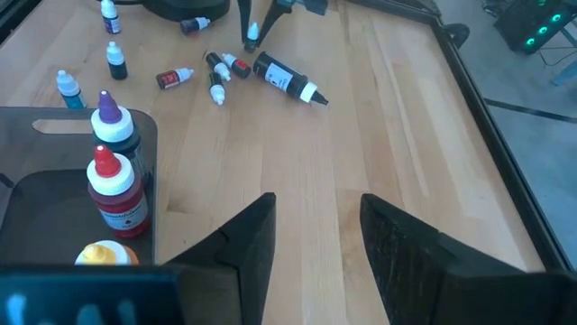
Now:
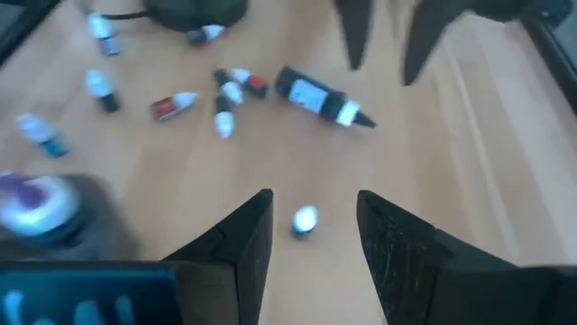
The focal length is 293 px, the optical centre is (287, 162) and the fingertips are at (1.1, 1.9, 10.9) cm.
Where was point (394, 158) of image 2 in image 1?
[341, 127]
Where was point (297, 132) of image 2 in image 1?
[271, 104]
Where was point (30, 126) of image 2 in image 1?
[64, 81]
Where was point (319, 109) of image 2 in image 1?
[286, 88]
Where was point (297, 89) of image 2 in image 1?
[270, 71]
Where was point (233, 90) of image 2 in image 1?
[223, 69]
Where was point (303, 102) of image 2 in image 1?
[274, 81]
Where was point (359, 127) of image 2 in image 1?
[316, 103]
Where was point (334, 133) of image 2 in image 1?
[297, 107]
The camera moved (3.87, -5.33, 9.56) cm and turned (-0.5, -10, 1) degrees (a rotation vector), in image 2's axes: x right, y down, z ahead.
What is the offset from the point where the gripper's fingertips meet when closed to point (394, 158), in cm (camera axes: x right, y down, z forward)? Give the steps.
Match in image 1: (341, 127)
Lens distortion: small
With the camera's turn undone = (341, 127) rotated by (0.5, 10, -1) degrees = (396, 121)
Parallax in y = 121 - 158 = -37 px
Pixels from centre = 121 - 162 = -41 px
Depth = (focal length · move down - pixels from centre · move ahead) / parallax = (293 · (-5.33) - (-41) · 9.56) / (-37) = (-1561.69 - (-391.96)) / (-37) = -1169.73 / (-37) = 31.6 cm
Right of the camera = (x - centre x) · depth / focal length = (394 - 287) · 31.6 / 293 = 11.5 cm
Down from the camera = (y - centre y) · depth / focal length = (158 - 162) · 31.6 / 293 = -0.4 cm
Offset = (right, down, depth) - fingertips = (11.5, -0.4, 31.6) - (1.1, 1.9, 10.9) = (10.4, -2.3, 20.7) cm
Would the fingertips close on that exact spot? no
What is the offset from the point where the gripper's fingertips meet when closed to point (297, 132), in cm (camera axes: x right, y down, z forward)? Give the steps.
Match in image 1: (271, 104)
Lens distortion: small
With the camera's turn undone = (271, 104) rotated by (0.5, 10, -1) degrees = (321, 101)
Parallax in y = 101 - 132 = -31 px
Pixels from centre = 101 - 162 = -61 px
Depth = (focal length · move down - pixels from centre · move ahead) / parallax = (293 · (-5.33) - (-61) · 9.56) / (-31) = (-1561.69 - (-583.16)) / (-31) = -978.53 / (-31) = 31.6 cm
Right of the camera = (x - centre x) · depth / focal length = (297 - 287) · 31.6 / 293 = 1.1 cm
Down from the camera = (y - centre y) · depth / focal length = (132 - 162) · 31.6 / 293 = -3.2 cm
Offset = (right, down, depth) - fingertips = (1.1, -3.2, 31.6) - (1.1, 1.9, 10.9) = (0.0, -5.1, 20.7) cm
Would the fingertips close on that exact spot? no
